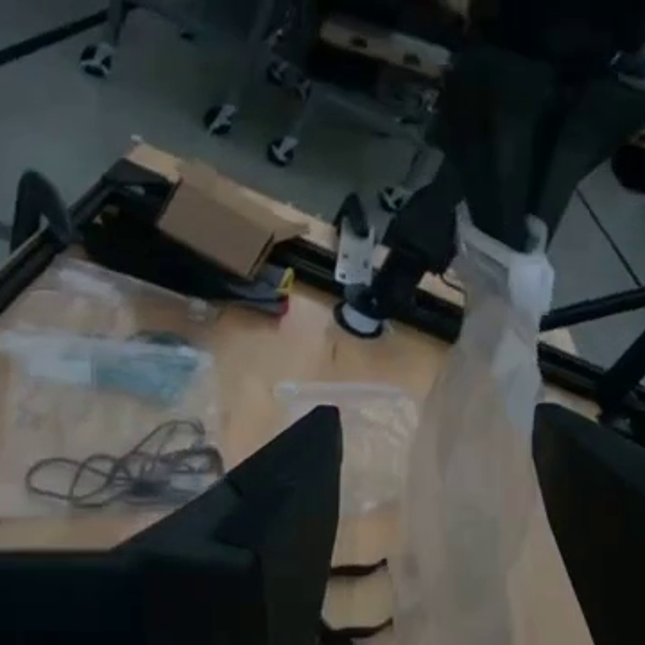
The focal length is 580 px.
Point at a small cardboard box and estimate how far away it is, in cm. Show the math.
Location: (223, 223)
Endpoints: (174, 191), (270, 250)
Apparent size = sqrt((270 - 174)**2 + (250 - 191)**2) = 113 px
True size ~ 10.6 cm
Distance = focal length * true size / apparent size = 580 * 10.6 / 113 = 54.4 cm
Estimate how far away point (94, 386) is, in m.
0.47
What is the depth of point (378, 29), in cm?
21.1
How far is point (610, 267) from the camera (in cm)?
377.2
